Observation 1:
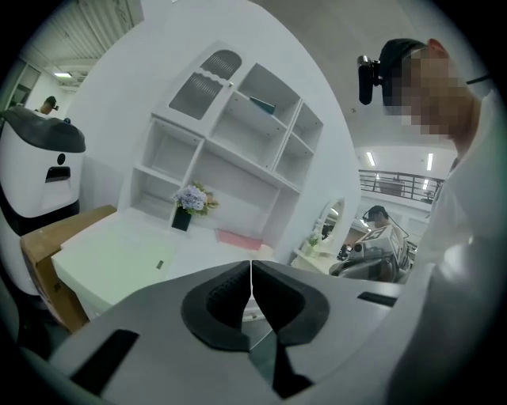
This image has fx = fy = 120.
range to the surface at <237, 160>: 0.71 metres
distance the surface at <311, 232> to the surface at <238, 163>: 1.07 metres
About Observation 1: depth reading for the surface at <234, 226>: 0.92 metres
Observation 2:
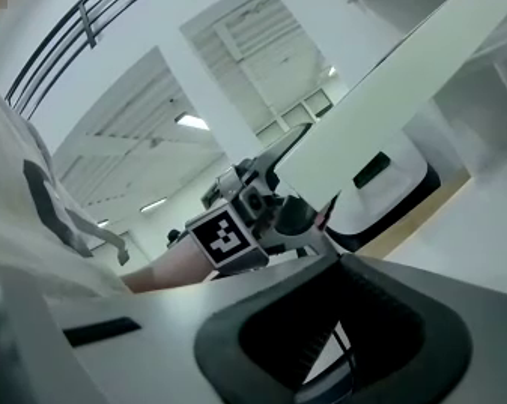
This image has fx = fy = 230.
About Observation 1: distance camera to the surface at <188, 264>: 0.39 metres
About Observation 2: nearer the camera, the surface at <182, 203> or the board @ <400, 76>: The board @ <400, 76>
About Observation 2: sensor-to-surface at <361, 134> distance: 0.18 metres
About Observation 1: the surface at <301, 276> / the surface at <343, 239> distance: 2.36 metres
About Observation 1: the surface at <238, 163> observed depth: 0.76 metres
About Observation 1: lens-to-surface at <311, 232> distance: 1.23 metres
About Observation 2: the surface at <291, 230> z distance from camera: 0.24 metres
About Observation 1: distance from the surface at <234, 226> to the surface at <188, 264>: 0.54 metres
